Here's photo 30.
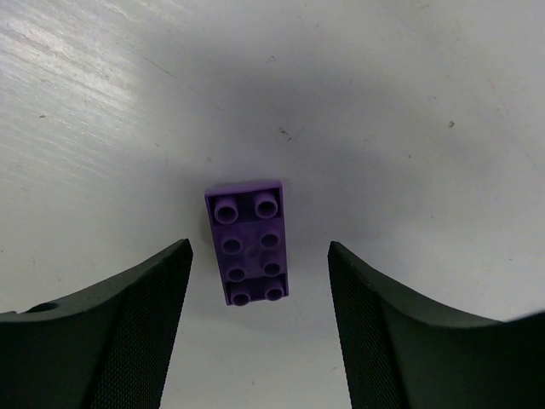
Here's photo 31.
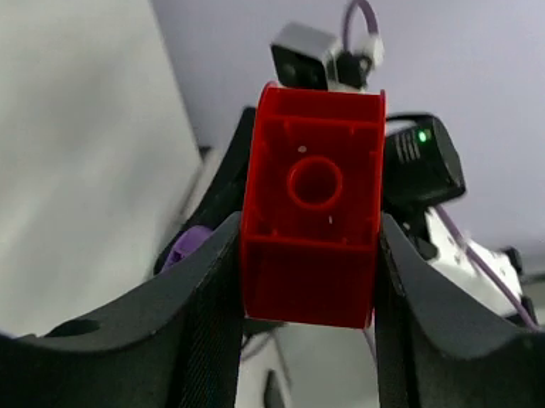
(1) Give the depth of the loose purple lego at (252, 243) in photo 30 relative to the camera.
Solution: 148mm
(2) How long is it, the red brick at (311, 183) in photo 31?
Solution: 56mm
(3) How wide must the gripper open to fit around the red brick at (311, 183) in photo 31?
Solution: 31mm
